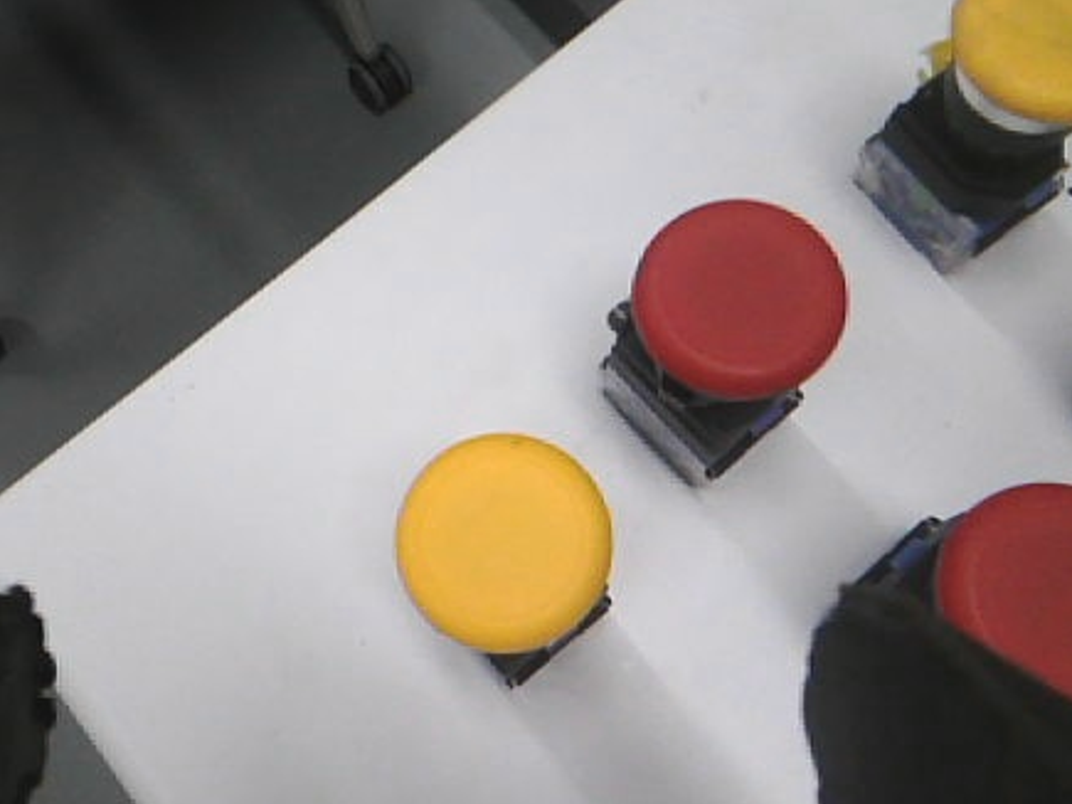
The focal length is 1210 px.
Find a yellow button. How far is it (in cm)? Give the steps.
Location: (506, 524)
Endpoints: (503, 435), (503, 652)
Apparent span = 652 − 435 = 217 px
Actual span ≈ 4.2 cm
Depth = focal length × actual span ÷ apparent span = 1210 × 4.2 ÷ 217 = 23.4 cm
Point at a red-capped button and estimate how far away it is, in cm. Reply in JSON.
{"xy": [1053, 573], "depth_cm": 21.8}
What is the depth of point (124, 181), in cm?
99.1
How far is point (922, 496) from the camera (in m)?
0.290
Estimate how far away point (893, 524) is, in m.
0.288
